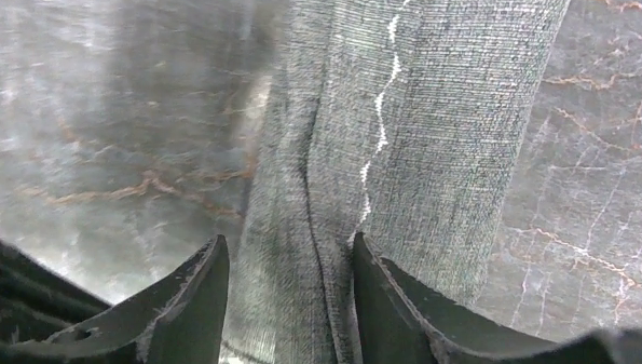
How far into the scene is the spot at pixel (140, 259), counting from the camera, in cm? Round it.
19 centimeters
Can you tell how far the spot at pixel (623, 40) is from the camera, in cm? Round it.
16 centimeters
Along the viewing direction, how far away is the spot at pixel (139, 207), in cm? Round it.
19 centimeters
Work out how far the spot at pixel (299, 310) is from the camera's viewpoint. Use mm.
160 millimeters
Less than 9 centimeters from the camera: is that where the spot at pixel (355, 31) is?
no
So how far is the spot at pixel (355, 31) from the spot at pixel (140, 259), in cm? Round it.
12 centimeters
